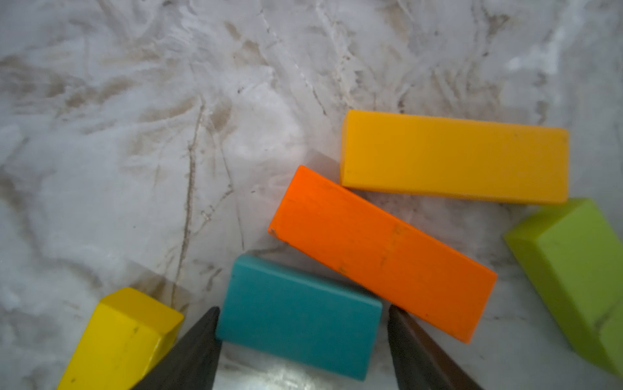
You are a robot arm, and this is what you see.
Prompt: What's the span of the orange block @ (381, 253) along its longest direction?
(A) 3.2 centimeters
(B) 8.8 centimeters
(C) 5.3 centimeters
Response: (B)

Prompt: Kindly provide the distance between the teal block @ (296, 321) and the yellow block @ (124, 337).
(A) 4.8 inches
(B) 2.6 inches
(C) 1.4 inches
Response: (B)

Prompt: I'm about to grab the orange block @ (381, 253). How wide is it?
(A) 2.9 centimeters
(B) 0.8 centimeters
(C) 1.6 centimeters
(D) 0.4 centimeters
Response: (A)

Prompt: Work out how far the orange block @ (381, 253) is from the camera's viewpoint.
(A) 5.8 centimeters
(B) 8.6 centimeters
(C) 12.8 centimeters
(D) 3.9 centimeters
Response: (B)

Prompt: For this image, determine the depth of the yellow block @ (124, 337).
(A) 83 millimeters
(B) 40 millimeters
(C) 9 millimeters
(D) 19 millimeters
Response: (A)

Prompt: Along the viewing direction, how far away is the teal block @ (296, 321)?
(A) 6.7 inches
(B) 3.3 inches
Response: (B)

